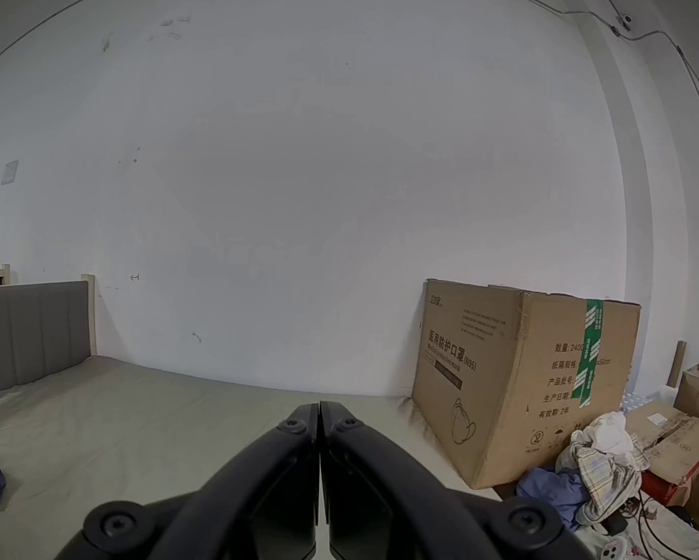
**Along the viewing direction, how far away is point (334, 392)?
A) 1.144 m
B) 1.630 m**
A

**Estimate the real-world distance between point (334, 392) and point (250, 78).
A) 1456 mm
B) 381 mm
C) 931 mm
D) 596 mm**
A

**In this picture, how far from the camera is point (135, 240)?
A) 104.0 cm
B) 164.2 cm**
A

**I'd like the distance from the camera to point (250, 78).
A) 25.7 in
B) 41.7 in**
B

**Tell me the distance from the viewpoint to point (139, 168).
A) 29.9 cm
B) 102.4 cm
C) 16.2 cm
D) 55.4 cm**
B

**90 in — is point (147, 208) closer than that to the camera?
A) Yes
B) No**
A

